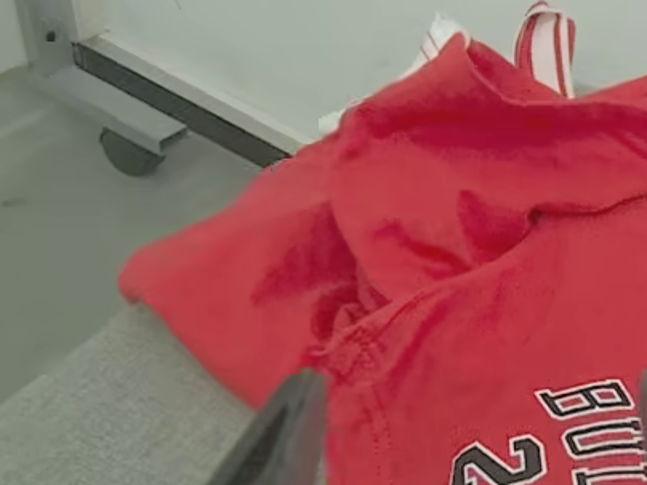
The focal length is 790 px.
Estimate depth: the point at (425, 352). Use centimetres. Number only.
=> 23.6
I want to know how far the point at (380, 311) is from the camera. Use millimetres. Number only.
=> 250
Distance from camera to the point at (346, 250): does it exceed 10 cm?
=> yes
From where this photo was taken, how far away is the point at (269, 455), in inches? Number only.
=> 3.6
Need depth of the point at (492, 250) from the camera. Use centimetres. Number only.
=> 25.9
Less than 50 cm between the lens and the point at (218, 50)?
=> no
